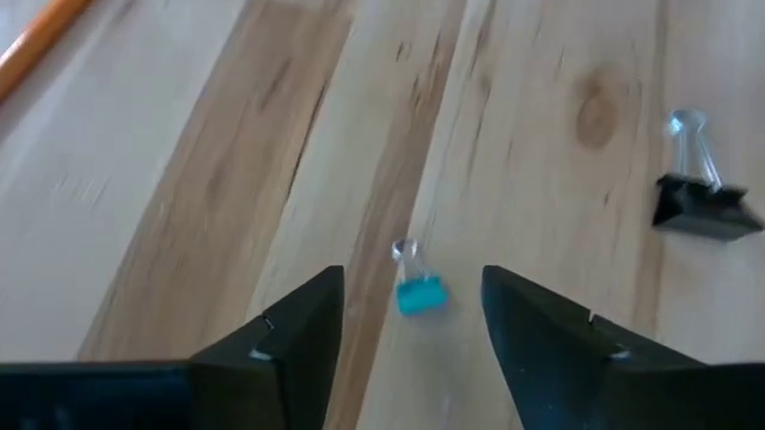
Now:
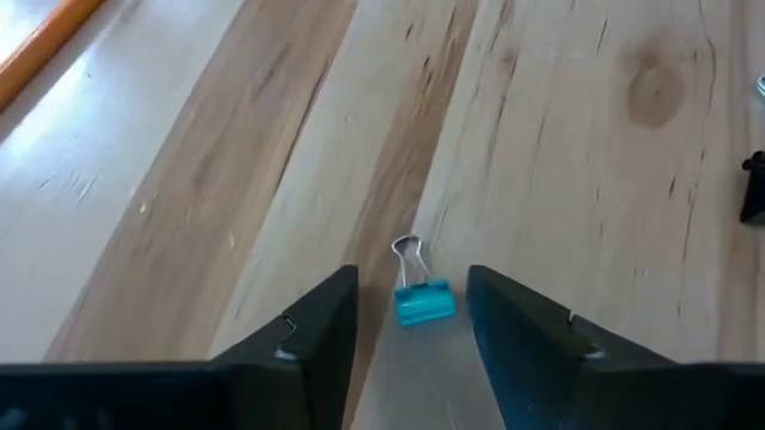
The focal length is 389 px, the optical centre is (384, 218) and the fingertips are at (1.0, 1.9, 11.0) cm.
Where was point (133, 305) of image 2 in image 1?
[160, 304]
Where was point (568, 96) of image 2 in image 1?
[531, 119]
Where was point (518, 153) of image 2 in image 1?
[492, 168]
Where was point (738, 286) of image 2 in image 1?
[647, 275]
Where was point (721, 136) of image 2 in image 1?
[642, 159]
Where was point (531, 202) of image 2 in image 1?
[502, 210]
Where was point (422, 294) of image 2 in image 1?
[419, 289]
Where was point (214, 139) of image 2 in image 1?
[225, 147]
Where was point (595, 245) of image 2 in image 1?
[550, 245]
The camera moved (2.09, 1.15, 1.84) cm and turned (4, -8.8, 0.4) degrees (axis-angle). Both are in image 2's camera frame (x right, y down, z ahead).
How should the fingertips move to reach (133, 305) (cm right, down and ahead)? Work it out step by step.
Match in image 1: (160, 304)
Lens distortion: small
With the camera's turn undone = (160, 304) rotated by (-4, 8.8, -0.4) degrees = (231, 327)
Shift in x = 231 - 133 = 98 px
Pixels from centre = 231 - 384 = -153 px
Depth = (focal length * move right - pixels from centre * move ahead) / shift = (389 * 2.09 - (-153) * 1.84) / 98 = (813.01 - (-281.52)) / 98 = 1094.53 / 98 = 11.2 cm
Right of the camera = (x - centre x) * depth / focal length = (133 - 384) * 11.2 / 389 = -7.2 cm
Down from the camera = (y - centre y) * depth / focal length = (305 - 218) * 11.2 / 389 = 2.5 cm
From the fingertips = (right, down, depth) - fingertips = (-7.2, 2.5, 11.2) - (1.0, 1.9, 11.0) = (-8.2, 0.6, 0.2) cm
Would the fingertips close on that exact spot? no
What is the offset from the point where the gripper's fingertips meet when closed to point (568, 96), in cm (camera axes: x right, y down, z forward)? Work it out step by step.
Match in image 1: (531, 119)
Lens distortion: small
With the camera's turn undone = (531, 119) rotated by (-4, 8.8, -0.4) degrees = (600, 140)
Shift in y = 140 - 96 = 44 px
Pixels from centre = 140 - 218 = -78 px
Depth = (focal length * move down - pixels from centre * move ahead) / shift = (389 * 1.15 - (-78) * 1.84) / 44 = (447.35 - (-143.52)) / 44 = 590.87 / 44 = 13.4 cm
Right of the camera = (x - centre x) * depth / focal length = (568 - 384) * 13.4 / 389 = 6.3 cm
Down from the camera = (y - centre y) * depth / focal length = (96 - 218) * 13.4 / 389 = -4.2 cm
From the fingertips = (right, down, depth) - fingertips = (6.3, -4.2, 13.4) - (1.0, 1.9, 11.0) = (5.3, -6.1, 2.4) cm
Would the fingertips close on that exact spot? no
